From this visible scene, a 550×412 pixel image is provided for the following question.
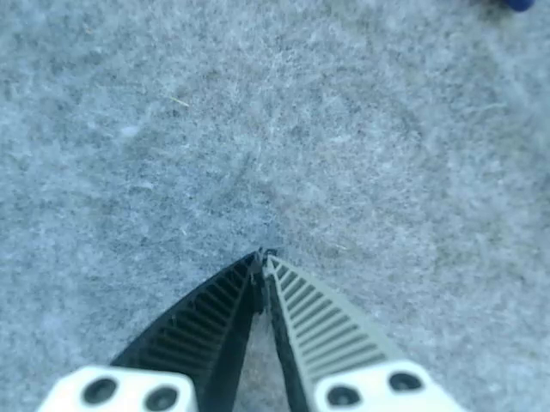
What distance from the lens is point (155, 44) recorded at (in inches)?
4.49

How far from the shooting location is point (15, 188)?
12.3cm

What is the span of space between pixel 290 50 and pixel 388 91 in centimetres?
3.1

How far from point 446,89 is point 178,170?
0.271 ft

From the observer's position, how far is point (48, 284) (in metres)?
0.126

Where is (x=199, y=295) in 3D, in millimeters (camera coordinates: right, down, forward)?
(-20, 26, 100)

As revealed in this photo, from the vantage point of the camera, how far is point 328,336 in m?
0.086

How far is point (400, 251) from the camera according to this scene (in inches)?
4.61

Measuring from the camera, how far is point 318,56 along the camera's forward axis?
0.113 m

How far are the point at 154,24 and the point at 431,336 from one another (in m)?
0.125

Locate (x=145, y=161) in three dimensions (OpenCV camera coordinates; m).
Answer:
(-0.040, -0.010, 0.118)

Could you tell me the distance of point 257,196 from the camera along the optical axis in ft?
0.385

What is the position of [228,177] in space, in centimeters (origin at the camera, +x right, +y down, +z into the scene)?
(-1.5, -0.5, 11.7)

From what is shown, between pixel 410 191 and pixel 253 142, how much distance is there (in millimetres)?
49

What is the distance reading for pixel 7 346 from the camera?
0.130m

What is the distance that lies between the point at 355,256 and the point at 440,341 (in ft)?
0.122

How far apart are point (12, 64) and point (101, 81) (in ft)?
0.094

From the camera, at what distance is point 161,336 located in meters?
0.086
